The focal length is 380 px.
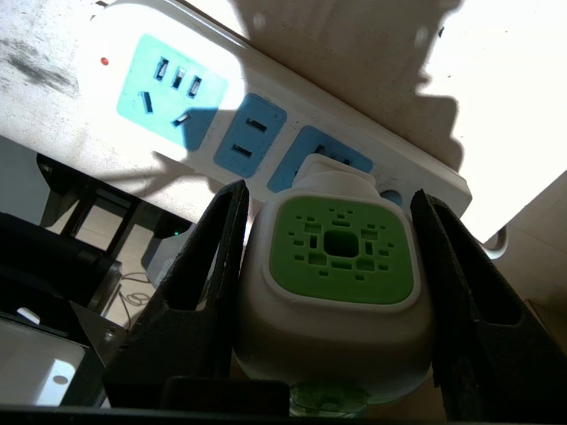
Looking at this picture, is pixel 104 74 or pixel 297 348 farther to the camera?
pixel 104 74

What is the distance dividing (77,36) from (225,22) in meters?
0.067

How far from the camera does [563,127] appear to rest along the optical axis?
18.2 cm

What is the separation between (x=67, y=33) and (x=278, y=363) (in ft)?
0.577

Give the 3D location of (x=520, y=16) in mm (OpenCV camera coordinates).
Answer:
(102, -84, 159)

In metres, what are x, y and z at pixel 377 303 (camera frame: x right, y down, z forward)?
(0.020, 0.019, 0.079)

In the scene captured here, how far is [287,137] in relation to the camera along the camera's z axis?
0.175 meters

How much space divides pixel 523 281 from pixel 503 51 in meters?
1.383

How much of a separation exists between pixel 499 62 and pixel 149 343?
18.3cm

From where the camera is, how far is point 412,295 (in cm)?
8.0

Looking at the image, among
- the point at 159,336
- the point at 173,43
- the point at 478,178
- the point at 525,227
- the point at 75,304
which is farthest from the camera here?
the point at 525,227

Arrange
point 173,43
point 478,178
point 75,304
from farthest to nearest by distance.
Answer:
point 75,304 > point 478,178 > point 173,43

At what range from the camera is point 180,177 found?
220 millimetres

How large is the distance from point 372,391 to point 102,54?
0.161m

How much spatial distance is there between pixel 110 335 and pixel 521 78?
0.380 m

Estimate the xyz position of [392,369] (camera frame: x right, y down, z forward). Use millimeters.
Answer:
(22, 32, 76)

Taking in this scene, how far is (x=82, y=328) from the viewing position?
36.2cm

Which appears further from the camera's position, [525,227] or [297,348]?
[525,227]

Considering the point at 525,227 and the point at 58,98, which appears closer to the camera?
the point at 58,98

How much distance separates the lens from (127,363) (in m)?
0.064

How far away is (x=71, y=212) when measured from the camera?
954 millimetres

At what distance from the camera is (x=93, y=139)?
0.674 feet

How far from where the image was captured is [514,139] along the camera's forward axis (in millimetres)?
187
